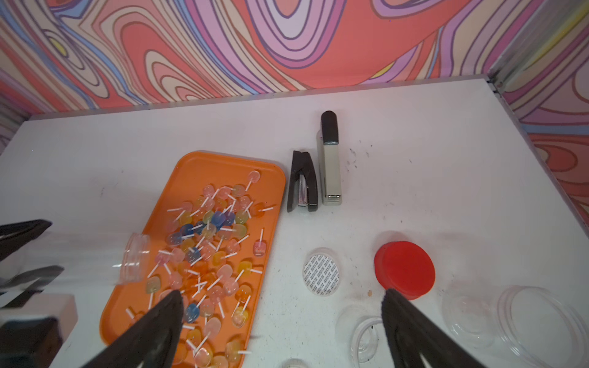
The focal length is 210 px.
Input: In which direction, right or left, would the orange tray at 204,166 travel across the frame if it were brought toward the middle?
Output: right
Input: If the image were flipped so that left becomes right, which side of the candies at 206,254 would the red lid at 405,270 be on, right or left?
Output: left
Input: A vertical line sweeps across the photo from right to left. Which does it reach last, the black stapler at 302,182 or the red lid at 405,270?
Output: the black stapler
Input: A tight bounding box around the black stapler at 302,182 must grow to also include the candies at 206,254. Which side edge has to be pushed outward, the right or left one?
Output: left
